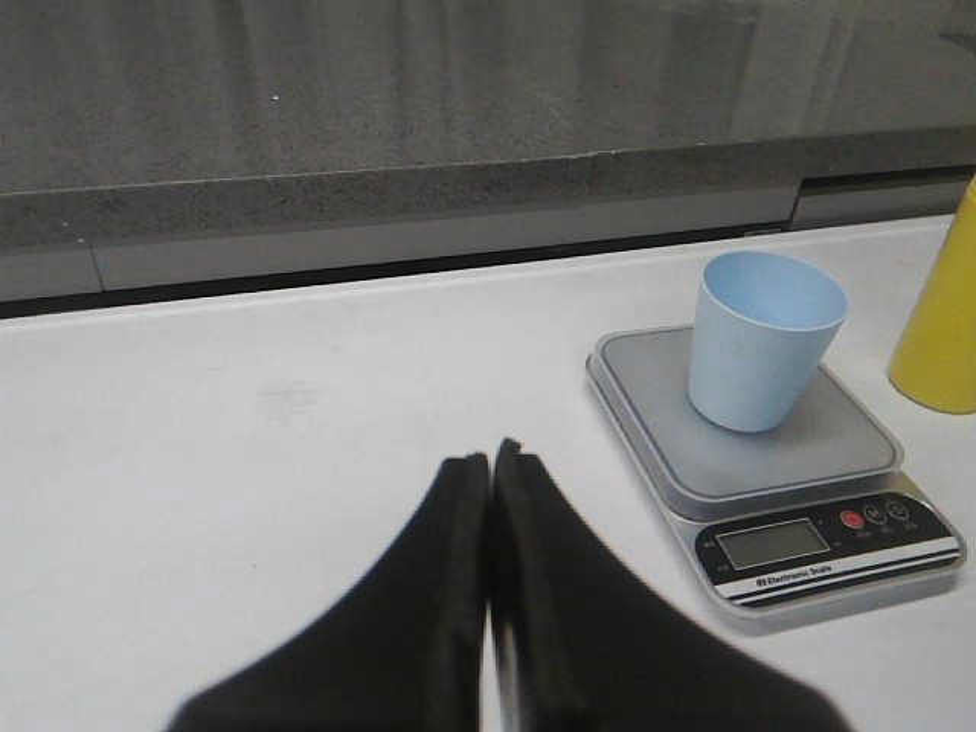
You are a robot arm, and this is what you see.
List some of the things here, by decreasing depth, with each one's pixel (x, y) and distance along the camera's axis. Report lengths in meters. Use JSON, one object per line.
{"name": "yellow cylinder", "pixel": [934, 362], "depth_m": 0.486}
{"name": "light blue cup", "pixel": [764, 321], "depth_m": 0.431}
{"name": "digital kitchen scale", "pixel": [819, 505], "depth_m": 0.405}

